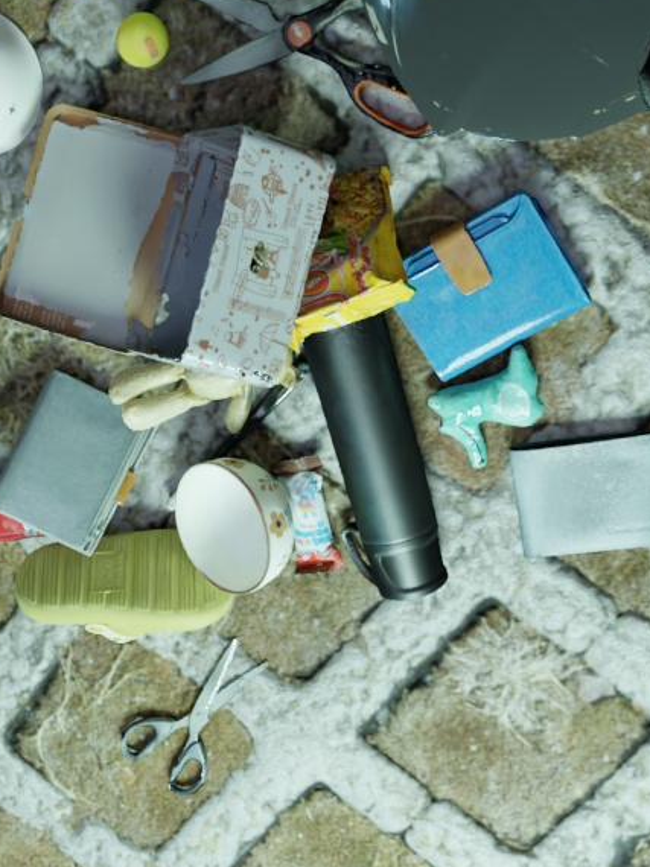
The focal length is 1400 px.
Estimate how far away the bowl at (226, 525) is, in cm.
115.1
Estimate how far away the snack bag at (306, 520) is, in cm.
116.5
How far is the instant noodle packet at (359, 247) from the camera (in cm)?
104.0
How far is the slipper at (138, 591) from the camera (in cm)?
121.3
